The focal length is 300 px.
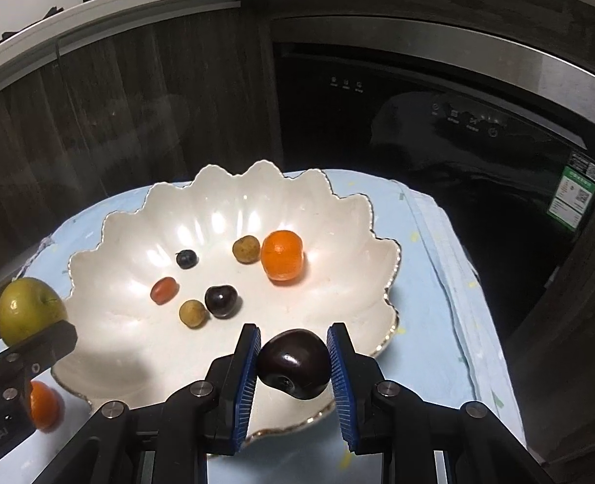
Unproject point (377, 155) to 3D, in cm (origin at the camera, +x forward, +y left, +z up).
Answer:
(46.6, -13.0, 14.1)

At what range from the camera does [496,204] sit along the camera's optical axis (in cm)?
32.2

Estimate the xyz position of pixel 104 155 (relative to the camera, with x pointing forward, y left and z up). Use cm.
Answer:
(46.4, 36.1, 16.6)

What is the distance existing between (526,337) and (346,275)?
344 mm

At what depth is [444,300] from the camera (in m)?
0.24

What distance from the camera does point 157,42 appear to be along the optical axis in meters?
0.41

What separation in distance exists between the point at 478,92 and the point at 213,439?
0.38 m

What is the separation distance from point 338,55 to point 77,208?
0.55m

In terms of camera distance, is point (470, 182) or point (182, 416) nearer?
point (182, 416)

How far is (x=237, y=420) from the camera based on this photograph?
0.07 m

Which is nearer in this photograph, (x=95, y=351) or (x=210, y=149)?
(x=95, y=351)

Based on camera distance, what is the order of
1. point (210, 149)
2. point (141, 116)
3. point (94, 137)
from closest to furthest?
point (94, 137), point (141, 116), point (210, 149)

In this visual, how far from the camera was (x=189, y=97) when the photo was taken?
1.693 ft

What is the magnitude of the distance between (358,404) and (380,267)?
0.493ft

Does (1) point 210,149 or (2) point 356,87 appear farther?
(1) point 210,149

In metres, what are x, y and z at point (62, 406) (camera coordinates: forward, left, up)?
(0.178, 0.213, -0.148)

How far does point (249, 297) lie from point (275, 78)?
0.49 m

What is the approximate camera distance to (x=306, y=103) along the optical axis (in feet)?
1.75

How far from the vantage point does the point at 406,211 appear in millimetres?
326

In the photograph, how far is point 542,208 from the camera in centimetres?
26.4

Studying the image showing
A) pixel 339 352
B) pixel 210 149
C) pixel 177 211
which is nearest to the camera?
pixel 339 352

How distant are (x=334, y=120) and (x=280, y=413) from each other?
475mm

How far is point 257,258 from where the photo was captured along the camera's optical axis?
0.960 ft
